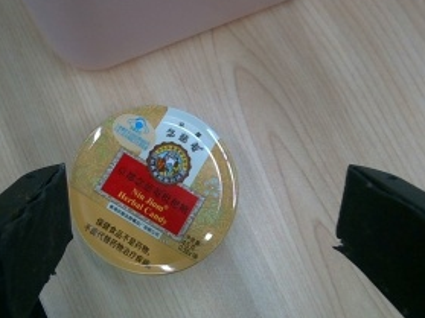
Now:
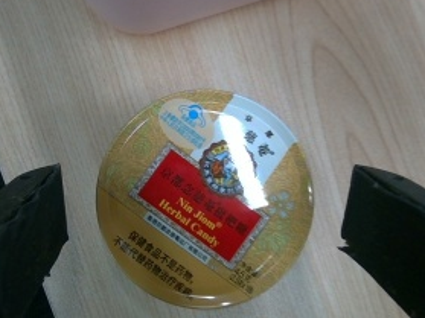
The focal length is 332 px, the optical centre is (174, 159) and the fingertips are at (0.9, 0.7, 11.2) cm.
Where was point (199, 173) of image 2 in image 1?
[147, 169]
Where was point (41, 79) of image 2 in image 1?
[21, 111]
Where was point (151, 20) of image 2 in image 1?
[105, 57]
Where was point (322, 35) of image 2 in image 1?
[240, 59]
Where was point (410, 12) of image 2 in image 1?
[306, 37]
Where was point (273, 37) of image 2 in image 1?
[202, 64]
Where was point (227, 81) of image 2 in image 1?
[169, 100]
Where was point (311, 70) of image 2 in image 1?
[235, 87]
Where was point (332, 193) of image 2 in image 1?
[262, 181]
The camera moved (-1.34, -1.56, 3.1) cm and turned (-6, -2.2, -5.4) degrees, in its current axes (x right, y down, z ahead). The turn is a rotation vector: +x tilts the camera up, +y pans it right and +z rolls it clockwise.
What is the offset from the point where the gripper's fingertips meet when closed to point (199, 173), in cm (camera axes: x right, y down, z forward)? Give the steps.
Match in image 1: (147, 169)
Lens distortion: small
With the camera's turn undone = (147, 169) rotated by (6, 2.2, 5.4) degrees = (161, 132)
Disparity in y = 132 − 173 = -41 px
Pixels from centre = 132 − 159 = -27 px
Depth = (focal length × move down − pixels from centre × move ahead) / disparity = (332 × (-1.56) − (-27) × 3.1) / (-41) = (-517.92 − (-83.7)) / (-41) = -434.22 / (-41) = 10.6 cm
Right of the camera = (x − centre x) × depth / focal length = (199 − 174) × 10.6 / 332 = 0.8 cm
Down from the camera = (y − centre y) × depth / focal length = (173 − 159) × 10.6 / 332 = 0.4 cm
Offset = (right, down, depth) − fingertips = (0.8, 0.4, 10.6) − (0.9, 0.7, 11.2) = (-0.1, -0.3, -0.6) cm
Is that point where the fingertips would close? yes
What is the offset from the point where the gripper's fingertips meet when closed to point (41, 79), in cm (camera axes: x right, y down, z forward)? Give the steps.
Match in image 1: (21, 111)
Lens distortion: small
With the camera's turn undone = (21, 111) rotated by (6, 2.2, 5.4) degrees = (40, 62)
Disparity in y = 62 − 79 = -17 px
Pixels from centre = 62 − 159 = -97 px
Depth = (focal length × move down − pixels from centre × move ahead) / disparity = (332 × (-1.56) − (-97) × 3.1) / (-17) = (-517.92 − (-300.7)) / (-17) = -217.22 / (-17) = 12.8 cm
Right of the camera = (x − centre x) × depth / focal length = (41 − 174) × 12.8 / 332 = -5.1 cm
Down from the camera = (y − centre y) × depth / focal length = (79 − 159) × 12.8 / 332 = -3.1 cm
Offset = (right, down, depth) − fingertips = (-5.1, -3.1, 12.8) − (0.9, 0.7, 11.2) = (-6.0, -3.8, 1.6) cm
Is that point where the fingertips would close? no
